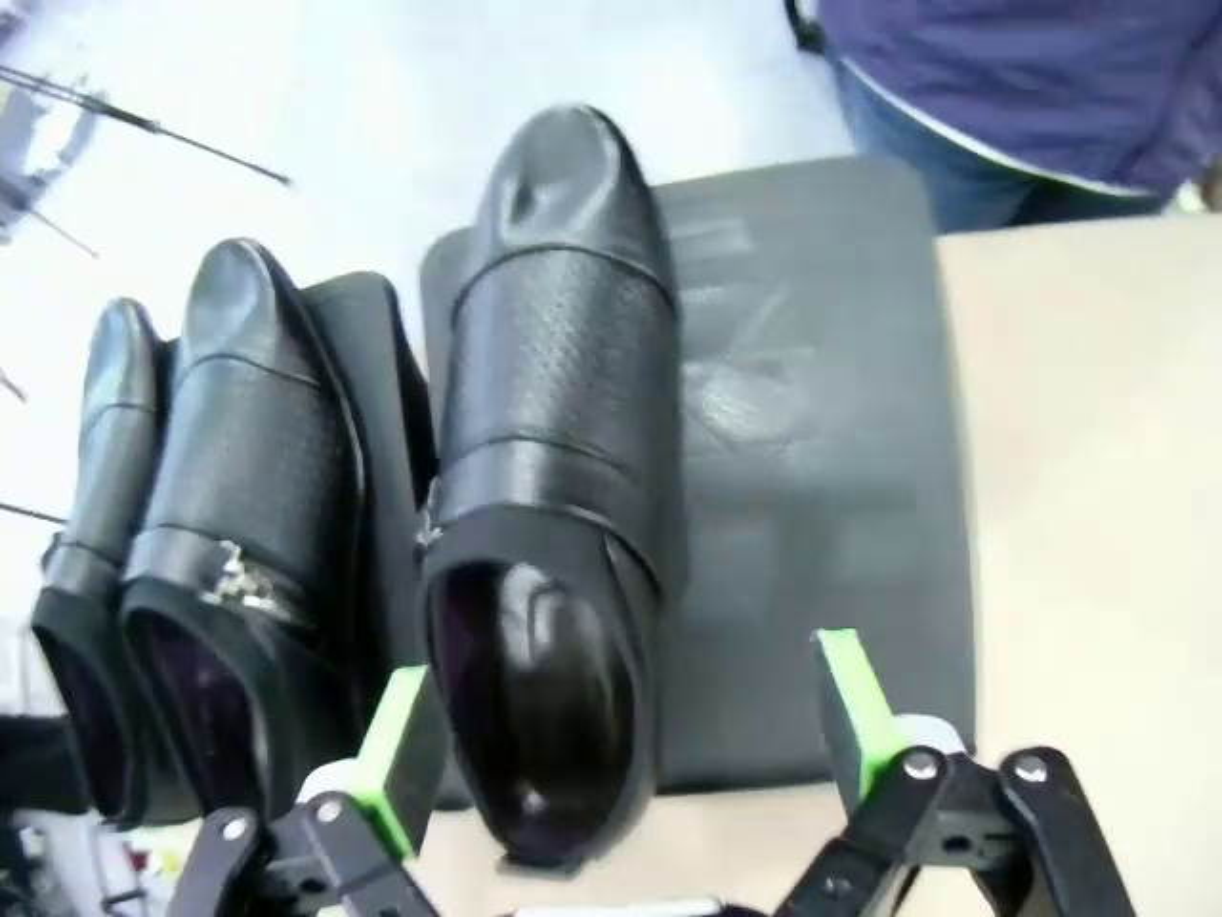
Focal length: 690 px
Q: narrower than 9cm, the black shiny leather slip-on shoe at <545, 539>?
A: Yes.
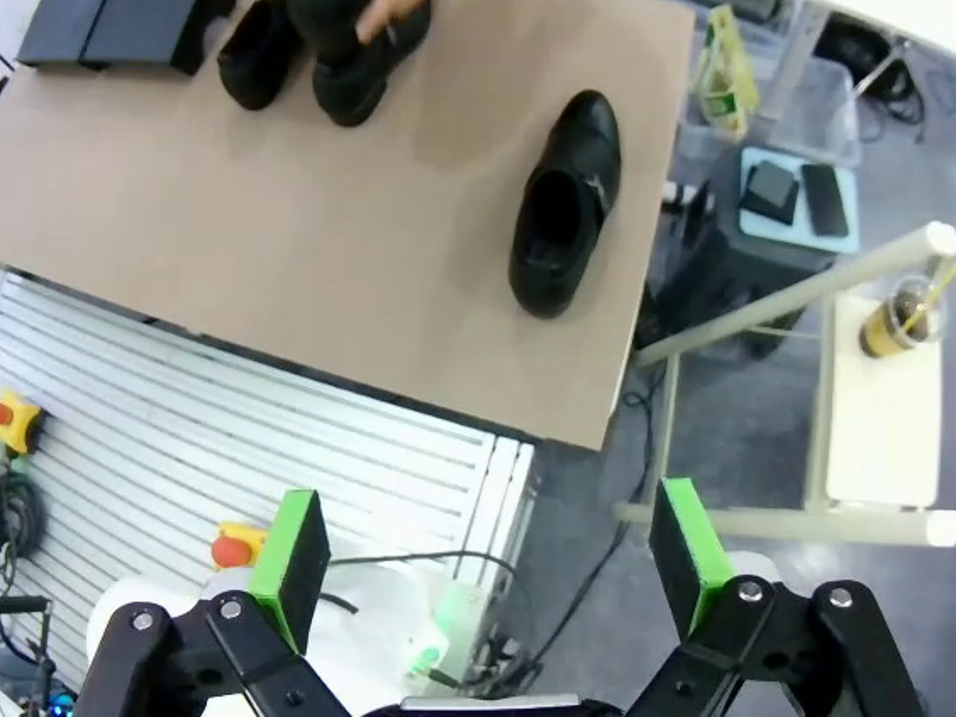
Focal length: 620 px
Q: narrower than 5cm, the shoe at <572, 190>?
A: No.
